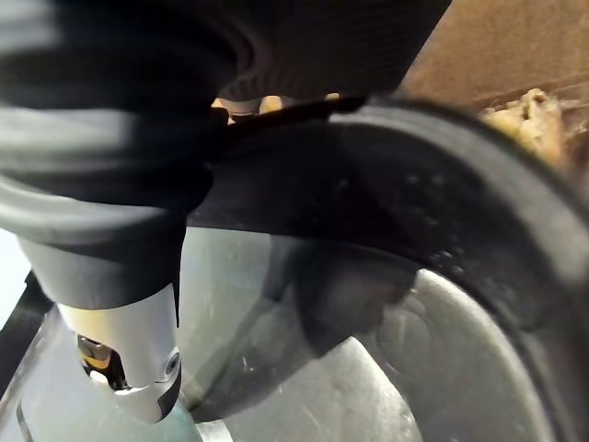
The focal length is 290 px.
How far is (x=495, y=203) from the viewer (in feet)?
0.277

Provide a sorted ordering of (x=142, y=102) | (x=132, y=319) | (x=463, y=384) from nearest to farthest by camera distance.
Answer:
(x=142, y=102), (x=132, y=319), (x=463, y=384)

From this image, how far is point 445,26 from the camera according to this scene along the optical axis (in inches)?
5.85

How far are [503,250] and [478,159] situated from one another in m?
0.031

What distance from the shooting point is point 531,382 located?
0.093 m

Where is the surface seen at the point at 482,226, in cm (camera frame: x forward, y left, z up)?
(9.2, -6.3, 0.3)

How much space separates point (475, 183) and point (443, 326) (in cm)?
5.3

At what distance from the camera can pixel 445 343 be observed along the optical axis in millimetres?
104

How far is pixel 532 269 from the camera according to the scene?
86 millimetres

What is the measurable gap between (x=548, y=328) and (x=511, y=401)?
27 mm

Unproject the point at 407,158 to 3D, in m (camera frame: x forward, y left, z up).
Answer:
(0.087, -0.038, 0.023)

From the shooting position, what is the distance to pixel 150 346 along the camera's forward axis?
74 mm

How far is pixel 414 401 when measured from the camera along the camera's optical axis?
0.105 meters

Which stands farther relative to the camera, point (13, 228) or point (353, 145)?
point (353, 145)

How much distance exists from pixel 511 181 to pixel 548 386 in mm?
65

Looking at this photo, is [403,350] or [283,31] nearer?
[283,31]

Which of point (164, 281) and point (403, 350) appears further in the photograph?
point (403, 350)

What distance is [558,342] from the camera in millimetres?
86

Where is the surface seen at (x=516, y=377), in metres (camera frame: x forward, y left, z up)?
(0.094, -0.077, -0.046)

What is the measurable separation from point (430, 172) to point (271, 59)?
0.055 meters

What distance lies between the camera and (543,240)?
0.081m

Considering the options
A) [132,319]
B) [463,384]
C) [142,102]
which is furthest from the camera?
[463,384]
